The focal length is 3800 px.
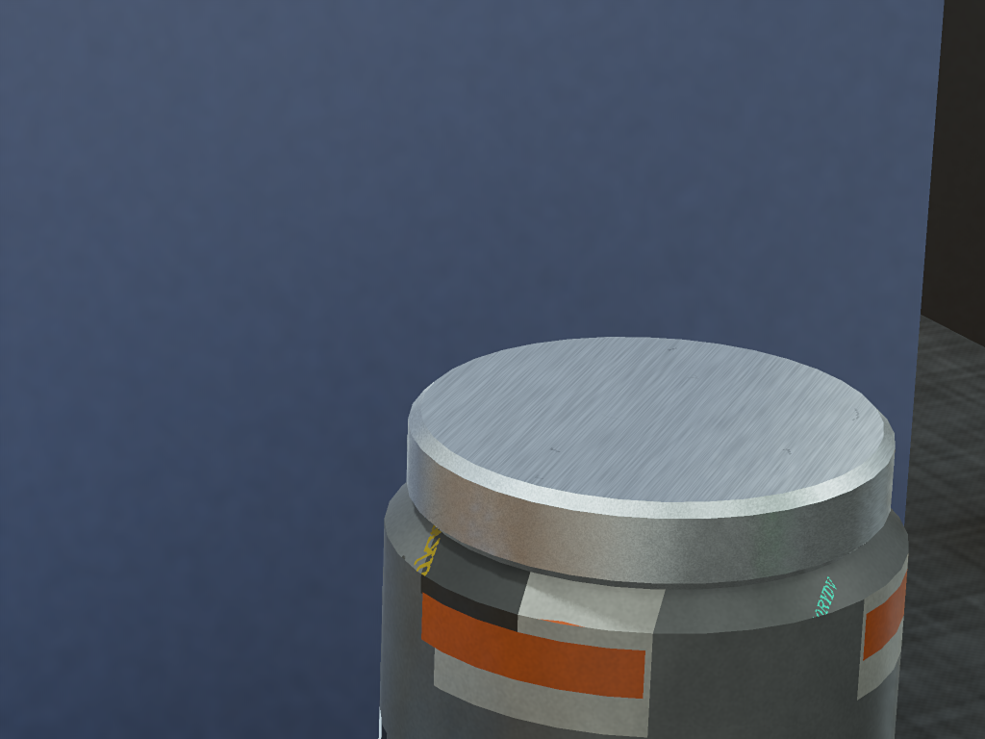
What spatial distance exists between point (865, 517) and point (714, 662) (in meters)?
0.04

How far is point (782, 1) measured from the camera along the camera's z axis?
2.520 feet

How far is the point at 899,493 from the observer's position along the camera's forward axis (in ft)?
2.67

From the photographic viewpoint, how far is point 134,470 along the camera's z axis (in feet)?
2.51

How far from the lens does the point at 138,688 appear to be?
0.78 m

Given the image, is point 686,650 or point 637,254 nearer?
point 686,650

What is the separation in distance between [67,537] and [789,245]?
0.16 meters

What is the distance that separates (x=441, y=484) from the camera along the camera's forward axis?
2.005ft

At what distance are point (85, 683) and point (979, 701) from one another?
0.22 m

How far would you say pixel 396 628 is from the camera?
0.63 metres

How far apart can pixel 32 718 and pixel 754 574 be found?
227 millimetres

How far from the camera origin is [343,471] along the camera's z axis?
777mm

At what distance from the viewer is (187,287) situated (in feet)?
2.47

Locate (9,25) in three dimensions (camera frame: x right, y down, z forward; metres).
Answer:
(-0.092, -0.066, 0.726)

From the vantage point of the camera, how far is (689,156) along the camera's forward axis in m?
0.77

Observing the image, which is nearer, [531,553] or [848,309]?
[531,553]

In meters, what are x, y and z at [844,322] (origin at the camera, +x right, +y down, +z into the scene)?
(0.074, -0.010, 0.797)

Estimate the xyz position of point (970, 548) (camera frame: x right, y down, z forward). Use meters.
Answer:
(0.122, 0.046, 0.971)

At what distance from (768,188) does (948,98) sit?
0.75 m

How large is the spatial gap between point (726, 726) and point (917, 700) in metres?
0.29

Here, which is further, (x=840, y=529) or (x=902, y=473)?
(x=902, y=473)
